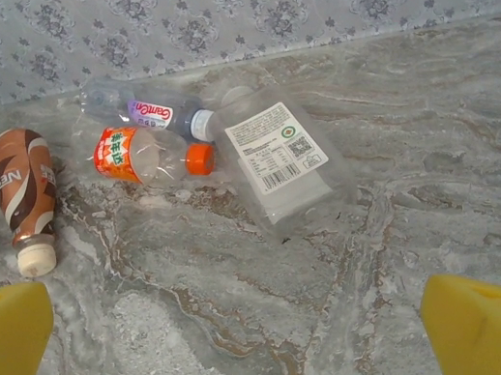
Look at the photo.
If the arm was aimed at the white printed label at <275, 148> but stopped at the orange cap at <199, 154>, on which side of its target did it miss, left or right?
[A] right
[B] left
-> B
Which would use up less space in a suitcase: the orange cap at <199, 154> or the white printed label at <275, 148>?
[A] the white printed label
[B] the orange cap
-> B
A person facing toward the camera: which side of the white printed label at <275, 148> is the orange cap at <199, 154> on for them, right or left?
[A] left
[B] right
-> B
